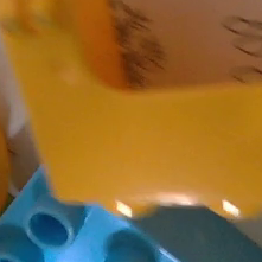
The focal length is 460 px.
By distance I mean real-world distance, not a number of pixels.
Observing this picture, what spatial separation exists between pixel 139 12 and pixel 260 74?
2.4 centimetres

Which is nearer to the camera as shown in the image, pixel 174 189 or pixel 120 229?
pixel 174 189

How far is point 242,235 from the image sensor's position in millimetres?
96

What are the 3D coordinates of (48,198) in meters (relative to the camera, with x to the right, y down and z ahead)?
(-0.015, 0.012, 0.084)

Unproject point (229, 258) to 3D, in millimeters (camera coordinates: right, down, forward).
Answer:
(19, 25, 90)

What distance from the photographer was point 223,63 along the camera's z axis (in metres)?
0.08

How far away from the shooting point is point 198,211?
3.65 inches

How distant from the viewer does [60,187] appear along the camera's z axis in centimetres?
6.2

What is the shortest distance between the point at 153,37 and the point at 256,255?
0.05 m

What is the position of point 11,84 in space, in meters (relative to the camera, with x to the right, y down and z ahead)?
(-0.025, -0.010, 0.097)

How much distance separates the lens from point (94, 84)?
0.05 metres

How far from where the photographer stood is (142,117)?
0.178 feet

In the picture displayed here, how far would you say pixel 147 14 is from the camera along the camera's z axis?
8.1cm

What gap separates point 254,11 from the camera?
0.07 m

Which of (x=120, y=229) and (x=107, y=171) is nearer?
(x=107, y=171)

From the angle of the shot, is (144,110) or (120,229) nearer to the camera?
(144,110)

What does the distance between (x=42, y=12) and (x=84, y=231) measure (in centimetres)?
4.8

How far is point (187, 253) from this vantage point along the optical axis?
0.280ft

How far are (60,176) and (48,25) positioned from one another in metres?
0.02
